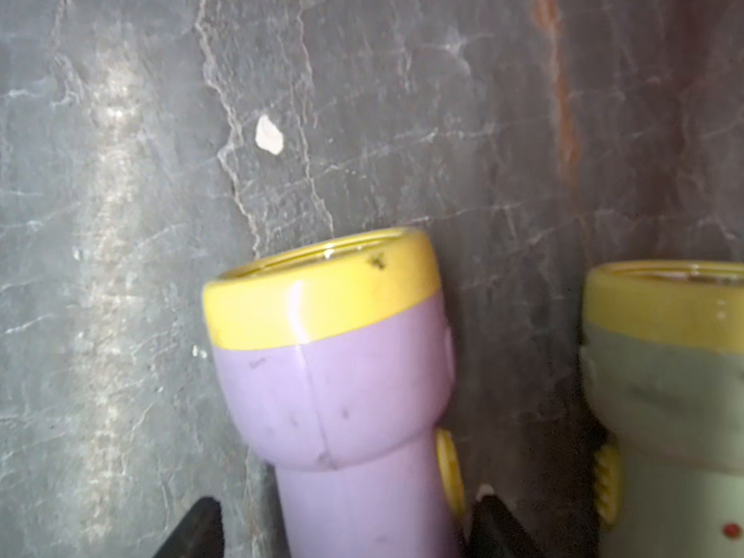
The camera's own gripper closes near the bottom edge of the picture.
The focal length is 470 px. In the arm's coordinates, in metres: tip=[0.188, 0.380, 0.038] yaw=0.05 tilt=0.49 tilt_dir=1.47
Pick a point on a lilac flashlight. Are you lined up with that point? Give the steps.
Lilac flashlight: pixel (329, 403)
Spot straight below the gripper: (341, 531)
Offset right in the picture ≈ -0.004 m
Offset up in the picture ≈ 0.029 m
Picture right, in the arm's axes = (cos(yaw), sin(yaw)) = (cos(0.05), sin(0.05)) = (0.999, 0.050)
Picture up, in the arm's axes = (-sin(yaw), cos(yaw)) = (-0.050, 0.999)
Move = offset right × picture right + offset up × picture up = -0.004 × (0.999, 0.050) + 0.029 × (-0.050, 0.999) = (-0.005, 0.029) m
New position = tip + move = (0.188, 0.380) + (-0.005, 0.029) = (0.183, 0.409) m
Distance to move = √((-0.005)² + 0.029²) = 0.029 m
Lined up (within 0.02 m)? 0.029 ≥ 0.02, so no
